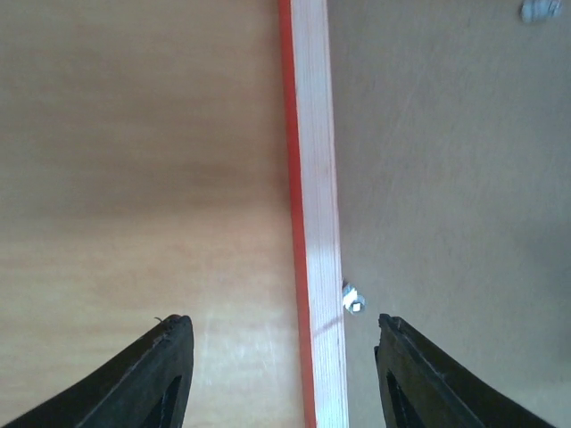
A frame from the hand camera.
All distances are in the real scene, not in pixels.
[INFO] measured distance pixel [245, 32] to pixel [529, 256]: 183 millimetres
[INFO] lens-to-pixel [529, 256] distance: 186 millimetres
[INFO] larger camera distance pixel [245, 32] or pixel [471, 259]: pixel [471, 259]
[INFO] pixel [384, 173] depth: 164 millimetres
[INFO] pixel [238, 136] z-depth: 148 millimetres
